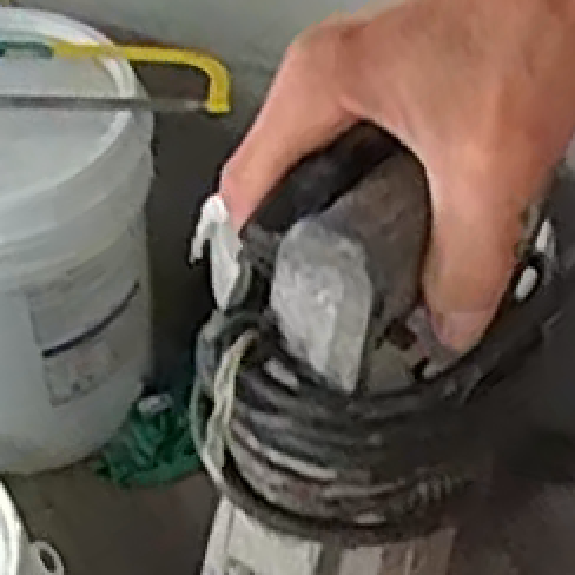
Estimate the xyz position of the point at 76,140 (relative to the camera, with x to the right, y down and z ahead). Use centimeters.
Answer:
(-20.2, -14.1, 126.4)

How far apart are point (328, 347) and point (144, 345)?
1097mm

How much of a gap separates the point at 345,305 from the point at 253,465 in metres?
0.065

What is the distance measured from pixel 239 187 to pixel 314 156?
23 millimetres

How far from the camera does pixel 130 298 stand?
1388 millimetres

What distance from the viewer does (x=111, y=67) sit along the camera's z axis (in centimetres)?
133.7

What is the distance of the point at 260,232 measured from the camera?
1.235ft

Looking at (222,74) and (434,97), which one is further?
(222,74)

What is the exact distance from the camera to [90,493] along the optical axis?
53.07 inches

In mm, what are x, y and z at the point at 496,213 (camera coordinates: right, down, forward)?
(57, -20, 358)

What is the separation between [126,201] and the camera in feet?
4.285

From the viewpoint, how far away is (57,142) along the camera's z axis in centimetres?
127.4

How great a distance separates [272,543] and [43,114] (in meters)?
0.957

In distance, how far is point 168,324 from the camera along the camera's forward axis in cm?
148.4

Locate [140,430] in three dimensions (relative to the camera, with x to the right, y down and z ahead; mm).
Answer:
(-176, 170, 1555)

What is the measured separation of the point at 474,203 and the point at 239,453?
0.102 m

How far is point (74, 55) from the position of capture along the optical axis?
1.337m

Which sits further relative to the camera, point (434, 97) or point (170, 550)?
point (170, 550)

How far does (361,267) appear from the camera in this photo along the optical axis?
13.64 inches

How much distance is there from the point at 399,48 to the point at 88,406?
1123 millimetres
